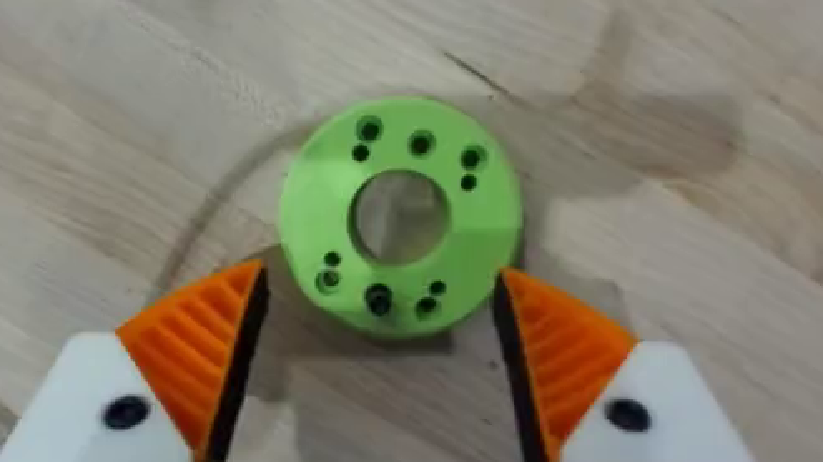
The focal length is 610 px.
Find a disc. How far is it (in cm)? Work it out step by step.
Position in the image: (399, 281)
Opposite edges: (332, 315), (466, 115)
Size in pixels = sqrt((466 - 332)^2 + (315 - 115)^2) = 241 px
True size ≈ 8.6 cm
Depth = focal length * true size / size in pixels = 610 * 8.6 / 241 = 21.8 cm
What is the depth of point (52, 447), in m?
0.133
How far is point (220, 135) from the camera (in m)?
0.235
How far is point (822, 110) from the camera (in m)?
0.225
